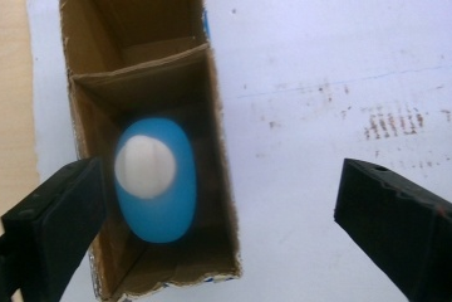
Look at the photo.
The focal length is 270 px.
Q: What size is the blue egg-shaped bottle along its longest edge? No need to be exact. Spell it out.
A: Eighty millimetres
Q: What distance separates the cardboard box at [139, 53] from the blue egg-shaped bottle at [153, 155]? No need to be exact. Spell it out.
A: Two hundred forty-eight millimetres
Q: Do you think the blue egg-shaped bottle or the cardboard box is closer to the camera?
A: The blue egg-shaped bottle
